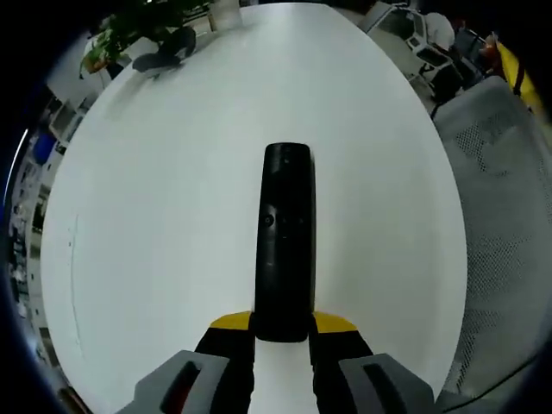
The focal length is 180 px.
Query: what is distance of the surface at (368, 228) to the camera
I need it in mm. Roughly is fine.
Result: About 137mm.
Query: Measure the surface at (351, 291) to the white table near (172, 224), straight line. I need it in mm. Roughly is fine.
Result: About 164mm.
Query: How far is the surface at (172, 169) away from the surface at (217, 277) in mm? Roughly is fine.
Result: About 122mm.
